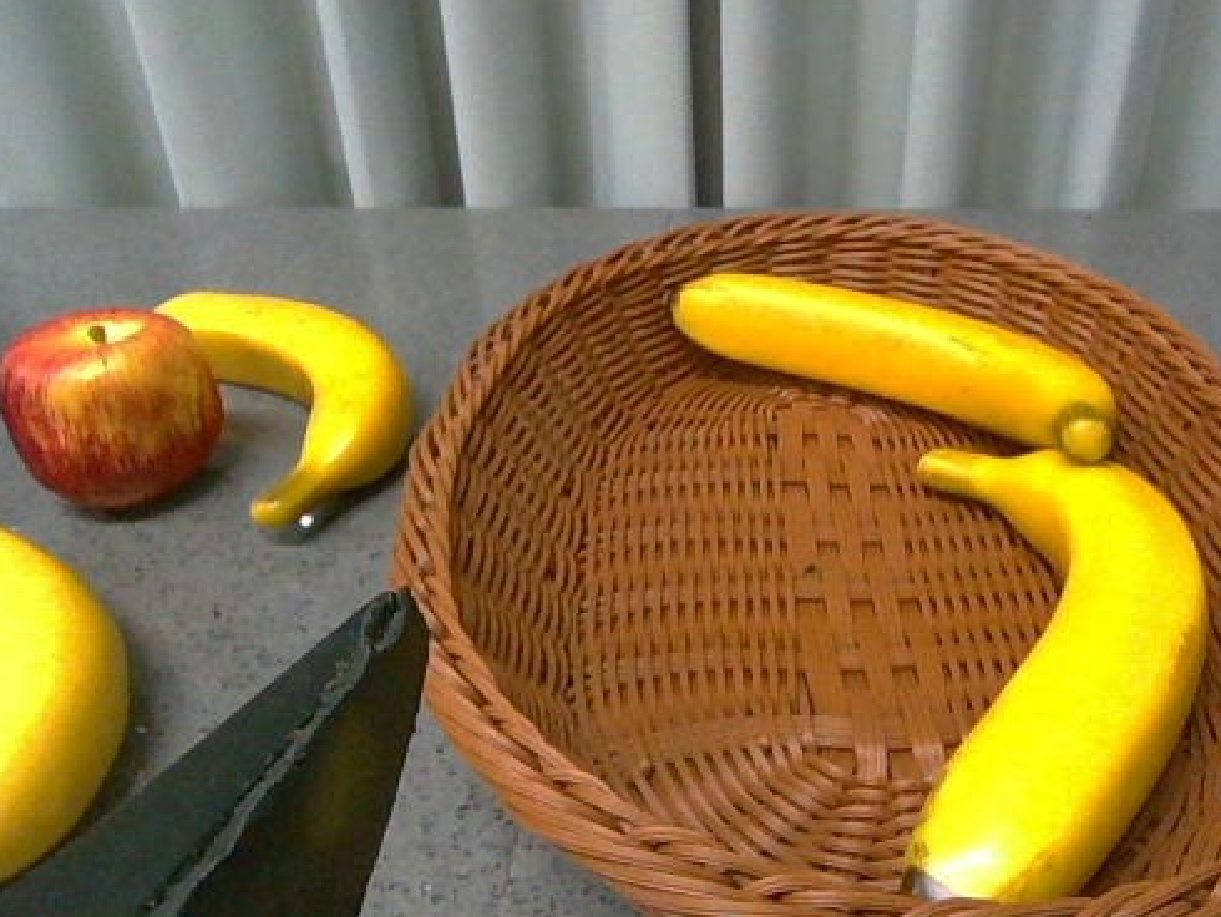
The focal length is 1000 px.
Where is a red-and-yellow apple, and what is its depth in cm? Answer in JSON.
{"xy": [110, 412], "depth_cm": 34.1}
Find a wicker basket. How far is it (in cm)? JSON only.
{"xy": [721, 641], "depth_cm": 29.7}
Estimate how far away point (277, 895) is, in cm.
7.5
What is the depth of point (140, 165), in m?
0.705
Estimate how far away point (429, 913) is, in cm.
23.4
